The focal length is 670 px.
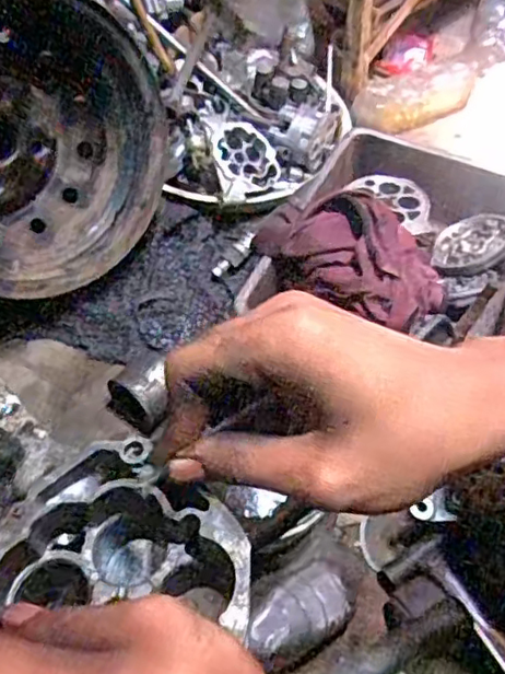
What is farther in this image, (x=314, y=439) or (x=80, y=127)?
(x=80, y=127)

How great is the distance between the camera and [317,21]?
103.8 centimetres

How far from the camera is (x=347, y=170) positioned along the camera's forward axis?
0.892m

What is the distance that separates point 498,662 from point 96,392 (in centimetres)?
51.7

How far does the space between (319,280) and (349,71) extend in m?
0.469

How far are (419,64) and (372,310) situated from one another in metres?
0.608

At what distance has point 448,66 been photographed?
119.1 cm

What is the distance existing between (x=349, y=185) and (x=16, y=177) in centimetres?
43.2

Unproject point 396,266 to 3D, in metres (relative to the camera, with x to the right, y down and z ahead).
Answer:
(0.164, -0.082, 0.761)

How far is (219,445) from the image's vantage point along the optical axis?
0.257 metres

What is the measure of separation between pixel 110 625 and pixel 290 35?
103.3 cm

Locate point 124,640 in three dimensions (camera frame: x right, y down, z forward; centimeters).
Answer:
(-3.8, 9.0, 20.7)

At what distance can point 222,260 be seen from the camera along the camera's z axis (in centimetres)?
90.8

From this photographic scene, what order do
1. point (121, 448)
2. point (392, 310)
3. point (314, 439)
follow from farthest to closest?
point (392, 310)
point (121, 448)
point (314, 439)

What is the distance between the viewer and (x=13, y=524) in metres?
0.258

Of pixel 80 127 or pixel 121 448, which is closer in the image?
pixel 121 448

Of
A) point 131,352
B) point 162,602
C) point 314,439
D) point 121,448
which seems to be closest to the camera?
point 162,602

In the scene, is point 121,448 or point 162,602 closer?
point 162,602

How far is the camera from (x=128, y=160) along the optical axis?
88.3 cm

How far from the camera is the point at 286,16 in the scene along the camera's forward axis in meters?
1.029

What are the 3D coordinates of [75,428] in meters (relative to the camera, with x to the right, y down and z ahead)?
(-0.207, 0.105, 0.799)

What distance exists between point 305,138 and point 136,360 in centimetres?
40.8

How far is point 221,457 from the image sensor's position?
0.842ft
